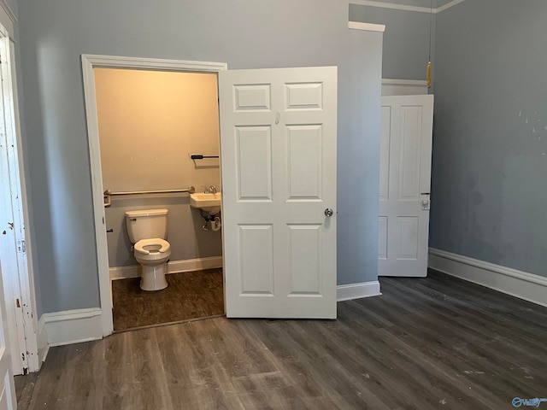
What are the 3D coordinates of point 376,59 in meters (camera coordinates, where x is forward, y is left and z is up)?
(3.54, -0.93, 1.32)

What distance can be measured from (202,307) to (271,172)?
146 cm

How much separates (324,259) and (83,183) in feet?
6.35

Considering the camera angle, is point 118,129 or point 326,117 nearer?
point 326,117

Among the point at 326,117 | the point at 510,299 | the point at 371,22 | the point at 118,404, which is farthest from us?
the point at 371,22

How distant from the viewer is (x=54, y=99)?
8.88ft

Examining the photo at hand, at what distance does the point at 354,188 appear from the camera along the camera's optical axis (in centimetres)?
364

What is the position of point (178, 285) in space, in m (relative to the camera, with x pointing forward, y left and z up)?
(4.28, 1.04, -0.88)

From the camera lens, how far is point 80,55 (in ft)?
8.99

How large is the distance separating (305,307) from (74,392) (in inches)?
68.6

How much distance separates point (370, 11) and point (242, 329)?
3682 millimetres

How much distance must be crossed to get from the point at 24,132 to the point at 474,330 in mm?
3568

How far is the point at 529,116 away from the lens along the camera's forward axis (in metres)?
3.56

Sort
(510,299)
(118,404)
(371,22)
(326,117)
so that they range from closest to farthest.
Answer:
(118,404), (326,117), (510,299), (371,22)

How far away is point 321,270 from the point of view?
3.23 m

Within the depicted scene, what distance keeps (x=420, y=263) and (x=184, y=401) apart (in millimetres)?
3093

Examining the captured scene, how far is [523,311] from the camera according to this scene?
340 centimetres

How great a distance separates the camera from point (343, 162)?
3557mm

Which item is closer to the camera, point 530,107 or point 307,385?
point 307,385

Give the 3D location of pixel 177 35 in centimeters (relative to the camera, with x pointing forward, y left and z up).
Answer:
(296, 73, 128)

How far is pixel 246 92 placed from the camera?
10.0 feet

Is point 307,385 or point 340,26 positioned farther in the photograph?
point 340,26

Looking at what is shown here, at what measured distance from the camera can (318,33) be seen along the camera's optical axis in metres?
3.32
